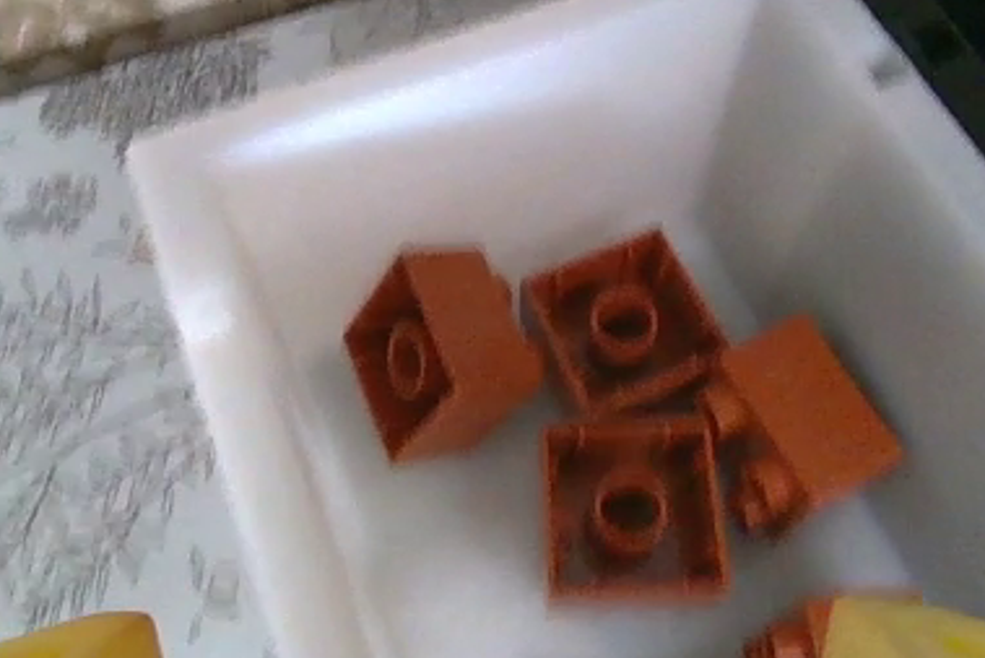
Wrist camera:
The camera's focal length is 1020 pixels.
Query: From the camera's view, to catch the small reddish-brown plastic brick near (445,360) before it topples sideways into the brown lego near (635,518), put the support on its right or left side?
Result: Right.
Query: Which side of the white square plastic tray near (716,94) would you tap to send it toward the middle of the picture, left or right?
Result: Right.
Query: To grab the small reddish-brown plastic brick near (445,360) from the side while staying clear of the brown lego near (635,518), approach from its right or left side, camera's view?
Result: Left.
